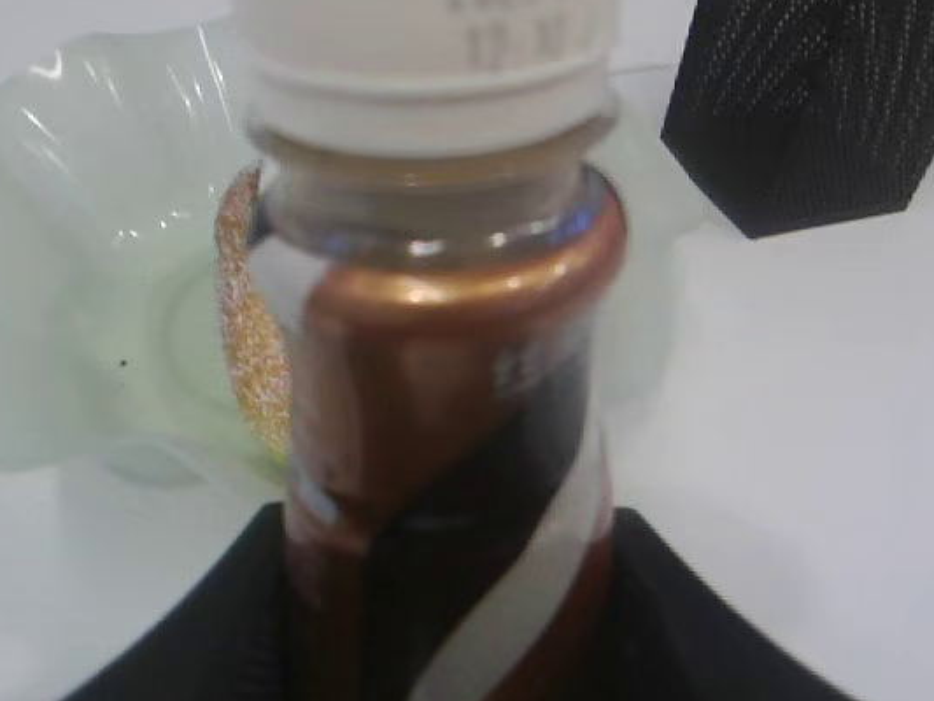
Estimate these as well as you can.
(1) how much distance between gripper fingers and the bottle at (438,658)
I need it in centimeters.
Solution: 2.9 centimeters
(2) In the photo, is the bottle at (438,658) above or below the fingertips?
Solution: below
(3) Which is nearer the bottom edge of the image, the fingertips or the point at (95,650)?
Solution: the point at (95,650)
